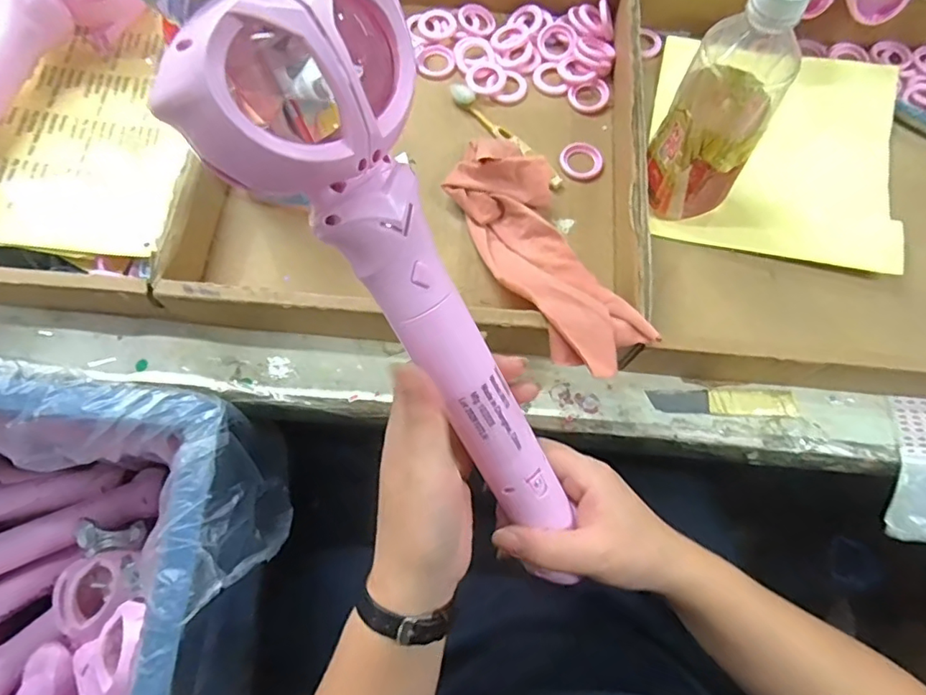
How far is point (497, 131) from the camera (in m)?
0.49
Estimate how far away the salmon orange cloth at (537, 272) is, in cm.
42.8
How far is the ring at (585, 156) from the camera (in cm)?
49.3
